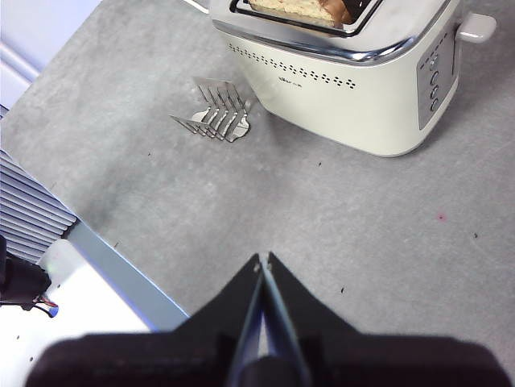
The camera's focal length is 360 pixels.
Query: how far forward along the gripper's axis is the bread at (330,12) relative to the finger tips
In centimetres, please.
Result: Around 26 cm to go.
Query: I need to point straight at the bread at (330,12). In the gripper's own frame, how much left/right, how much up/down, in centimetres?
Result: To center the bread at (330,12) on the tool axis, the gripper moves 6 cm to the right and 10 cm up.
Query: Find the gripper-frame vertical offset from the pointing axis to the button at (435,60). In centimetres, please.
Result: The up/down move of the end effector in its own frame that lines it up with the button at (435,60) is 6 cm up.
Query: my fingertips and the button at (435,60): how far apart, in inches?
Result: Roughly 12 in.
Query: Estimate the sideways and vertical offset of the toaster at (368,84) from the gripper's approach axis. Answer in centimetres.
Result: The sideways and vertical offset from the gripper's axis to the toaster at (368,84) is 9 cm to the right and 4 cm up.
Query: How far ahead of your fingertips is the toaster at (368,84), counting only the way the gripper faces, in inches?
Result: Something like 9 in.
